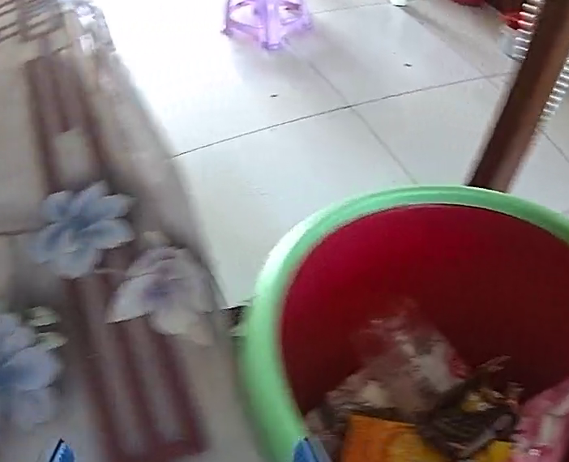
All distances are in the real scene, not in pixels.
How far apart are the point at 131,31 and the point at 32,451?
1.91m

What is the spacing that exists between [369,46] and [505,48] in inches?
22.31

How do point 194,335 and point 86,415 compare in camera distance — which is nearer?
point 86,415

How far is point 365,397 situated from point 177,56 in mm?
1557

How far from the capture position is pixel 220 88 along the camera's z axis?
1523 millimetres

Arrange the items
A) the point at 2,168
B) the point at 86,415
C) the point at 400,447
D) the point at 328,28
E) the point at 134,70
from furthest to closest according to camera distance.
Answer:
the point at 328,28 > the point at 134,70 > the point at 400,447 > the point at 2,168 > the point at 86,415

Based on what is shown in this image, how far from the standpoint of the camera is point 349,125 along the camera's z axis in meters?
1.42

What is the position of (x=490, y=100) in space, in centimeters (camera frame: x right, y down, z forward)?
(69.8, -45.1, 153.8)

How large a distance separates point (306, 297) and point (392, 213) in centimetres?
7.9

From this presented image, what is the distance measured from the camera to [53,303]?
8.78 inches

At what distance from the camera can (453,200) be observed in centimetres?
31.8

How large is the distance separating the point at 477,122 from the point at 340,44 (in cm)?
55.4

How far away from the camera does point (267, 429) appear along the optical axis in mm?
195

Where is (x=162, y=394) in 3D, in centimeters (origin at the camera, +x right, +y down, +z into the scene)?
(-5.0, 6.7, 19.4)

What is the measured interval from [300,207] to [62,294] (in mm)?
1010

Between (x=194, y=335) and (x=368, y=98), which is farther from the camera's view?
(x=368, y=98)

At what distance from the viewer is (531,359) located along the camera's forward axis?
0.33 m

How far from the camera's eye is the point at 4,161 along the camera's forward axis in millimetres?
290

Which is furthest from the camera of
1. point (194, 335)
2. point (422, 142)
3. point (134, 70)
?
point (134, 70)

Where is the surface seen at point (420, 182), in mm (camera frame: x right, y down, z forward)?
(361, -135, 1293)

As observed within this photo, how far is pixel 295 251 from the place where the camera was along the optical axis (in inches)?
10.69

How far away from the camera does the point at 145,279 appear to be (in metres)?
0.23
